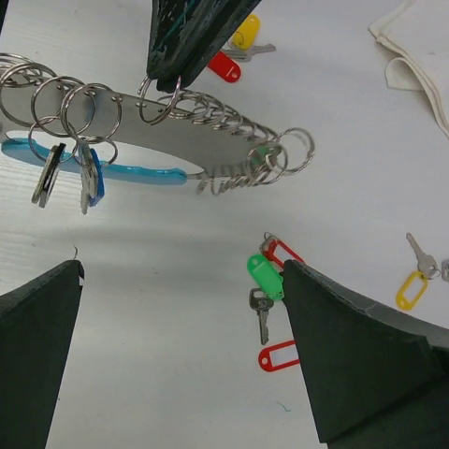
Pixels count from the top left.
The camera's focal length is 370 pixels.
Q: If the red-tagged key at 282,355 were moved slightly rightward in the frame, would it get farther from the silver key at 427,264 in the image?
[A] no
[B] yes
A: [A] no
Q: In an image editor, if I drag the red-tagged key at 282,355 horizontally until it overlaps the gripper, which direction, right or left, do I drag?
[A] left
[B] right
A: [A] left
